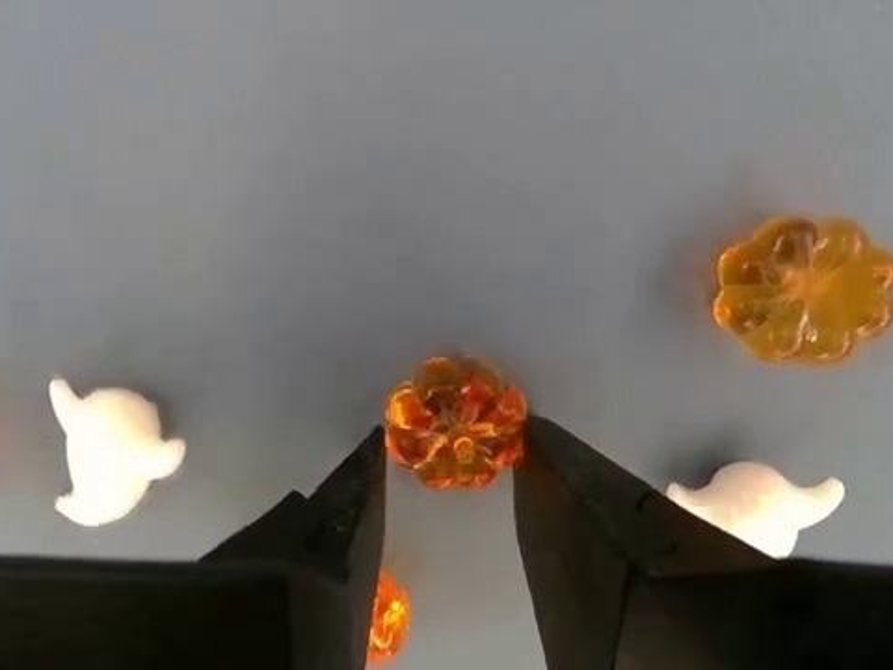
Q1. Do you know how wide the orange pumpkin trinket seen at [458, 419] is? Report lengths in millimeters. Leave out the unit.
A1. 23

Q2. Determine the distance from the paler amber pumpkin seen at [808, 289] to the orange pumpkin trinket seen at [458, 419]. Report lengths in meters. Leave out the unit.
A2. 0.056

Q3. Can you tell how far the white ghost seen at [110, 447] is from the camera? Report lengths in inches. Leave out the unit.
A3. 4.0

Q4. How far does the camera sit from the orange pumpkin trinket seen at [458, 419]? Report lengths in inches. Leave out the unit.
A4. 3.8

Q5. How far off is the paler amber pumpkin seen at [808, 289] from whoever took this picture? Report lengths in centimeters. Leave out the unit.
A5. 9.0

